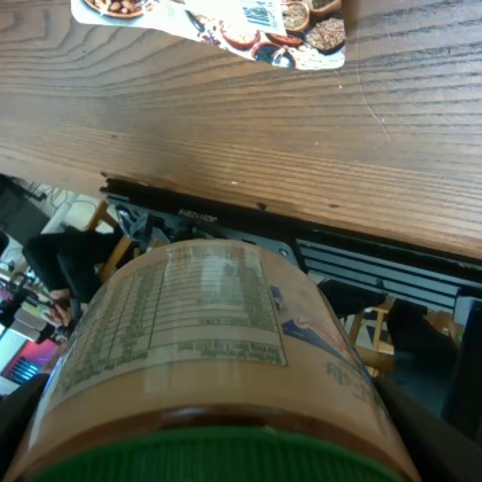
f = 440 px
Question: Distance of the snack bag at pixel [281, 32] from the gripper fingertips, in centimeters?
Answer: 16.7 cm.

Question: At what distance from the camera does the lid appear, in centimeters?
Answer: 5.5 cm.

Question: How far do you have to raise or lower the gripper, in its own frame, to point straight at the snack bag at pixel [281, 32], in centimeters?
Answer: 7.5 cm up.

